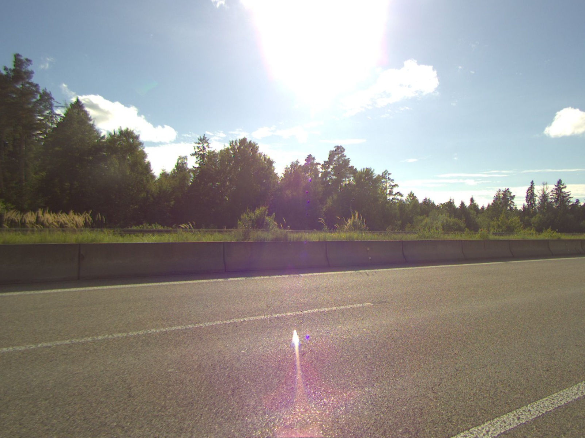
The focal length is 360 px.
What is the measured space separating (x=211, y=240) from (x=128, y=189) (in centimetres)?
4596

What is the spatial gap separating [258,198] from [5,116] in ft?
134

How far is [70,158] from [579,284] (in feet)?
182

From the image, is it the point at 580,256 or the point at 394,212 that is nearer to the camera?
the point at 580,256

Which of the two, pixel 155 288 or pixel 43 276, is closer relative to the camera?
pixel 155 288

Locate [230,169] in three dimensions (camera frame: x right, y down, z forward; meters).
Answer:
(-10.83, -8.28, 63.67)

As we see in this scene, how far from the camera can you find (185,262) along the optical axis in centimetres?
983

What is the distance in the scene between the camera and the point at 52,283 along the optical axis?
7.85 m

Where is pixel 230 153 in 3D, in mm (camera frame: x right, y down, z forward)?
(-10747, -11027, 63359)

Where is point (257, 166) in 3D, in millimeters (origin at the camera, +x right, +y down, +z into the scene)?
(-5930, -8773, 63224)

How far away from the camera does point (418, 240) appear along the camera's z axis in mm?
14178

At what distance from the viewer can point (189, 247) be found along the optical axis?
393 inches

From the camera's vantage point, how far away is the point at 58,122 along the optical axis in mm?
50428

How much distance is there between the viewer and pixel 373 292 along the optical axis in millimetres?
7387

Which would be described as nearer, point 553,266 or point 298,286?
point 298,286

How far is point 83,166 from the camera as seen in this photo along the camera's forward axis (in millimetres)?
50982

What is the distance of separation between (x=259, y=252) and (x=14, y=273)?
227 inches

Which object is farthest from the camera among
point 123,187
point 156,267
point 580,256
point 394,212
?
point 394,212

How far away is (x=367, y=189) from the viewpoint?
74439mm

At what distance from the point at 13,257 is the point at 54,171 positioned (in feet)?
163

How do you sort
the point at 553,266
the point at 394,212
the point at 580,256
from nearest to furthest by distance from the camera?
the point at 553,266, the point at 580,256, the point at 394,212

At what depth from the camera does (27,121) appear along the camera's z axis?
57744mm

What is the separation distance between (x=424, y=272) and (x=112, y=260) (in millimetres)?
8399
